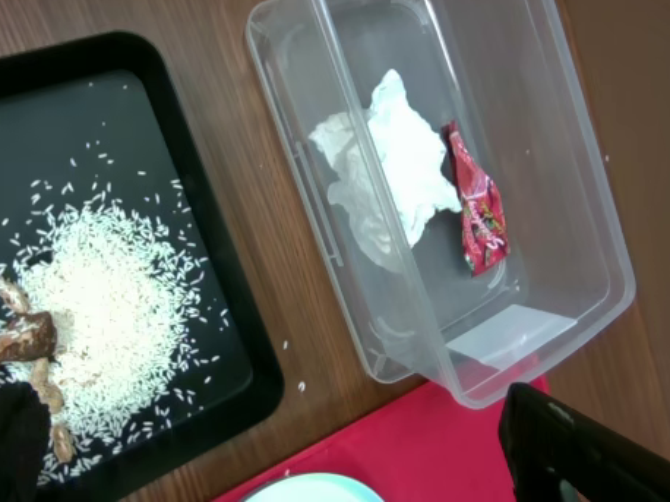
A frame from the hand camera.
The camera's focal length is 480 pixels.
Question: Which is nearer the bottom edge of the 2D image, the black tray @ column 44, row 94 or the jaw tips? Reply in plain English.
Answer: The jaw tips are nearer the bottom of the 2D image than the black tray @ column 44, row 94.

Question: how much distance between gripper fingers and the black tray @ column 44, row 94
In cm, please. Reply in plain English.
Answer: The black tray @ column 44, row 94 sits 29.7 centimetres from the gripper's fingertips.

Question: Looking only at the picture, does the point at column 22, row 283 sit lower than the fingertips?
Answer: No.

